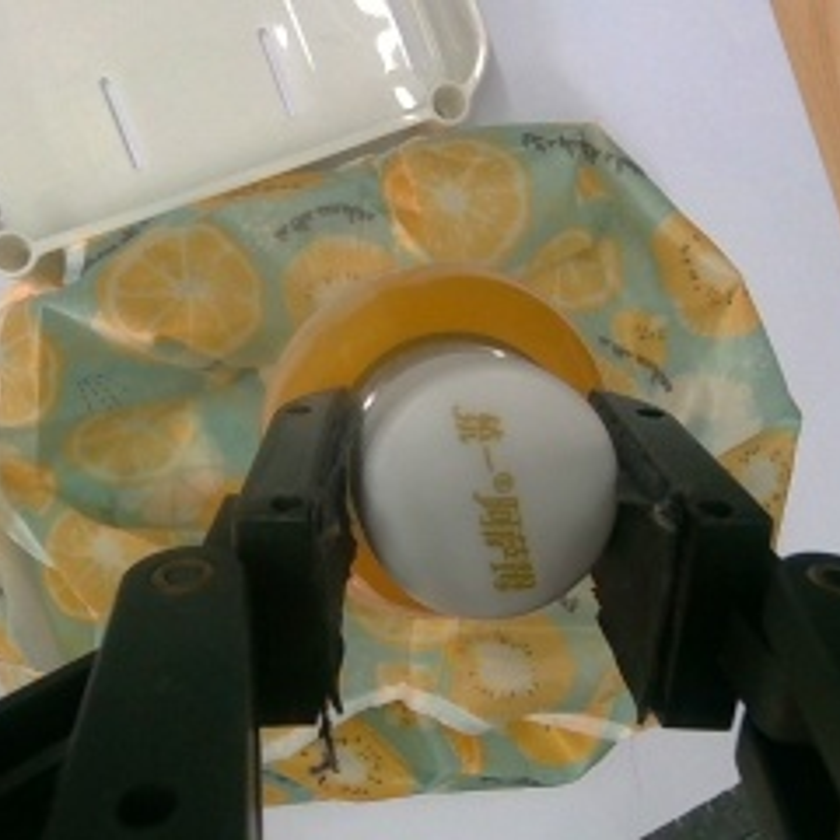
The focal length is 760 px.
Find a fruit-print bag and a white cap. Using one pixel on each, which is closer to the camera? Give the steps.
Fruit-print bag: at (89, 418), depth: about 26.2 cm
White cap: at (488, 467), depth: about 8.8 cm
Depths: 8.8 < 26.2
Answer: white cap
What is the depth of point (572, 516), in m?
0.089
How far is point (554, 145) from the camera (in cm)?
25.2
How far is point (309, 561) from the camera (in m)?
0.075
